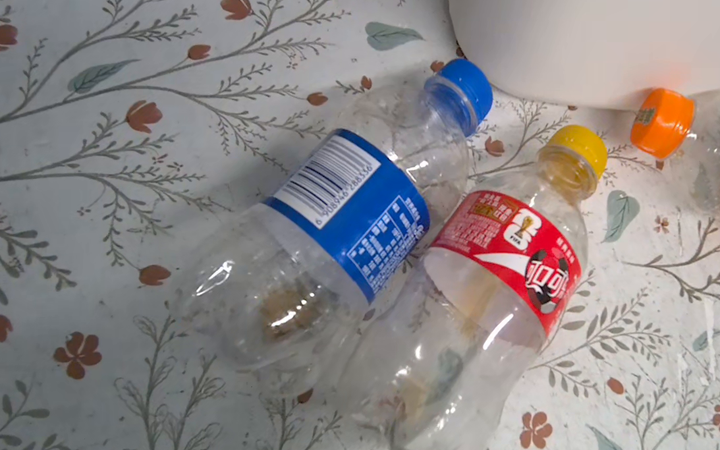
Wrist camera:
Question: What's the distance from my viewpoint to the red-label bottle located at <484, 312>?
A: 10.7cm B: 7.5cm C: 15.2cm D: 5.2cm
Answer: C

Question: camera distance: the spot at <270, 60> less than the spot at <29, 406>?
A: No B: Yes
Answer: A

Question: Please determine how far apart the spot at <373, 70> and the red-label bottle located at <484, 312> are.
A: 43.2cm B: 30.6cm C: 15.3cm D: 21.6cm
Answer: C

